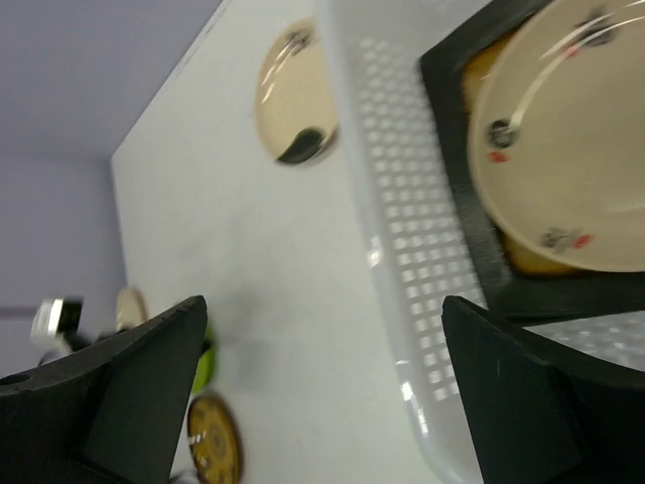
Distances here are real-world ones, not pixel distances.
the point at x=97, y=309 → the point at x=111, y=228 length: 18.9 cm.
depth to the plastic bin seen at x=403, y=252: 24.8 cm.
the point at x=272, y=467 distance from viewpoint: 51.0 cm.
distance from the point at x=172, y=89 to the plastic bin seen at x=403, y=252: 59.3 cm.
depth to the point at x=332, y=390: 42.6 cm.
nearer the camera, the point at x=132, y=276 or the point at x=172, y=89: The point at x=172, y=89.
